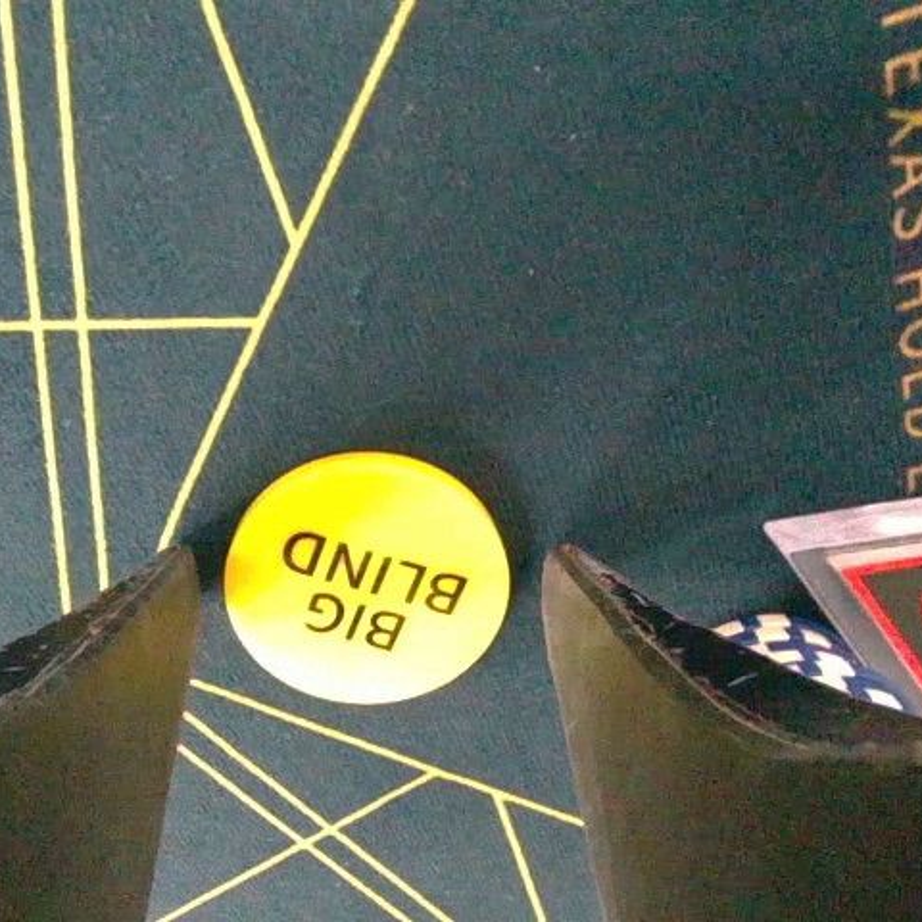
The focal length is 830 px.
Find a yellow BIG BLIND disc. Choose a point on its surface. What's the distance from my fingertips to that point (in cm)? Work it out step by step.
Where the fingertips would meet: pixel (367, 562), depth ≈ 14.9 cm
Yellow BIG BLIND disc: pixel (367, 577), depth ≈ 14.5 cm
Ahead = object depth - fingertip depth = 14.5 - 14.9 = -0.4 cm
Right of the fingertips ≈ 0.0 cm
Down from the fingertips ≈ 0.2 cm
Distance = sqrt(ahead^2 + right^2 + down^2) = sqrt((-0.4)^2 + 0.0^2 + 0.2^2) = 0.4 cm
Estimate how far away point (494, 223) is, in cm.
12.4
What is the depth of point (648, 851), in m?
0.09
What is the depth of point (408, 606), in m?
0.15
